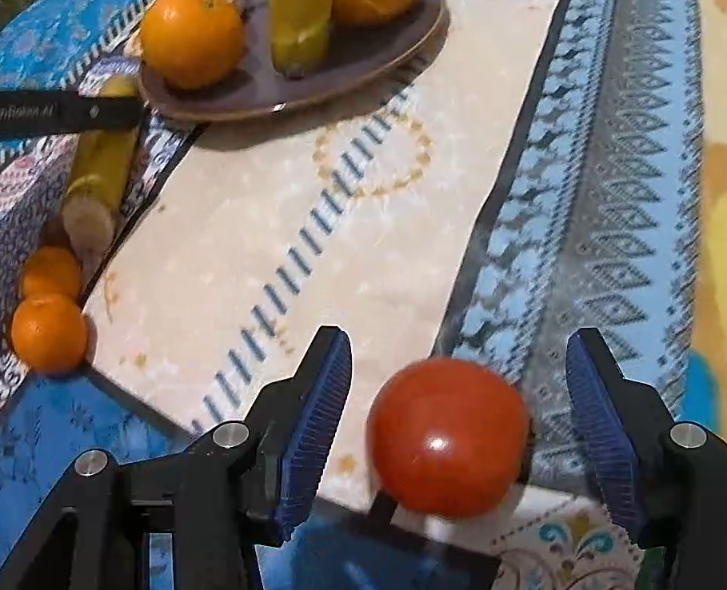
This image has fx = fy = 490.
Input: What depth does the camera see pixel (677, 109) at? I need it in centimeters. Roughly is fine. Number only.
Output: 19
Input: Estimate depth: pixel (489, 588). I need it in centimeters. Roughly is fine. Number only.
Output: 13
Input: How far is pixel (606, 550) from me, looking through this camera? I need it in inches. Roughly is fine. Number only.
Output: 5
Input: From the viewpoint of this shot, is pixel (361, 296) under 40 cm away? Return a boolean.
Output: true
